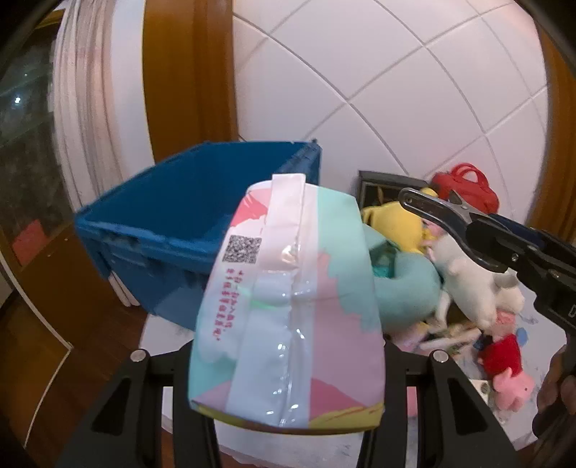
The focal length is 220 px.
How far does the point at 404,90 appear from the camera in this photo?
58.1 centimetres

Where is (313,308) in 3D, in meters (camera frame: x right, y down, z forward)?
(0.009, 0.022, 0.073)

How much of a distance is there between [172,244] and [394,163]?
0.824 m

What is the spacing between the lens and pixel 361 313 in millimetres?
73

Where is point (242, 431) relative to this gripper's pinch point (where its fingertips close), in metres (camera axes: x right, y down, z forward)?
(-0.078, 0.287, 0.144)

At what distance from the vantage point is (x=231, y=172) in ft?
2.526

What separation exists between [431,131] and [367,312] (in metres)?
0.889

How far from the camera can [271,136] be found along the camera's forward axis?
827 mm

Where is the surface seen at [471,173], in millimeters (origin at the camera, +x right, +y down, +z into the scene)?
(722, -279, 617)

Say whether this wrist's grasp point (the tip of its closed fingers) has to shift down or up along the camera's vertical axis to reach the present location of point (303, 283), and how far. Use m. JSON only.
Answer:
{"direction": "up", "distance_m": 0.020}

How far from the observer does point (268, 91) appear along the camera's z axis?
713 mm

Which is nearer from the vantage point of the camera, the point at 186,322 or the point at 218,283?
the point at 218,283

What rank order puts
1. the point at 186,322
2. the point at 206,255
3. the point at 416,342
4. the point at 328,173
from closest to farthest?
1. the point at 206,255
2. the point at 416,342
3. the point at 186,322
4. the point at 328,173

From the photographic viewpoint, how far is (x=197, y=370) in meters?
0.059

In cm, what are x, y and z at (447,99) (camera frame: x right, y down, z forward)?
(60.2, -54.6, 53.4)

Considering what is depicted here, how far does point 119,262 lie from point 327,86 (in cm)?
83.0

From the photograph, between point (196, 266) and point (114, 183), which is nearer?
point (196, 266)

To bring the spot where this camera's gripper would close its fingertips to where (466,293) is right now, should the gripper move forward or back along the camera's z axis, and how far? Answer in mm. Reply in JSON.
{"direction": "forward", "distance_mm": 147}

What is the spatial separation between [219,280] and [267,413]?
0.168 feet

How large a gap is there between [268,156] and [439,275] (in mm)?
614

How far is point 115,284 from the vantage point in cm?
118.3

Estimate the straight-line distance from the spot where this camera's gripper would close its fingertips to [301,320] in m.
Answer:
0.062

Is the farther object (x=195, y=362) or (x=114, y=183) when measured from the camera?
(x=114, y=183)

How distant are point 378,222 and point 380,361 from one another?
521 millimetres

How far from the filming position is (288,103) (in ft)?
2.391

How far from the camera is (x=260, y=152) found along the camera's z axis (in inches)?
27.62

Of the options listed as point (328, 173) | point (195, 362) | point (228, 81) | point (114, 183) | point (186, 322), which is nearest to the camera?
point (195, 362)
